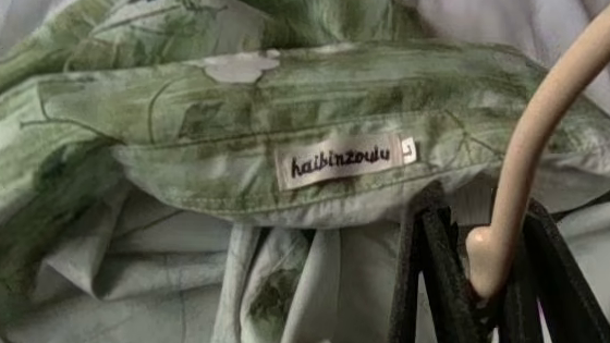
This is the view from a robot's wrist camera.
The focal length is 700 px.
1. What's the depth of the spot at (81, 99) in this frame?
294 mm.
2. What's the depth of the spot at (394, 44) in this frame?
332 mm.
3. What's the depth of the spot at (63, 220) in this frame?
300 mm.
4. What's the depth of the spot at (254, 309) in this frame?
301 mm.
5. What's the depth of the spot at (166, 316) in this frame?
315 mm.
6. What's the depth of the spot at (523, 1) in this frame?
406 mm.
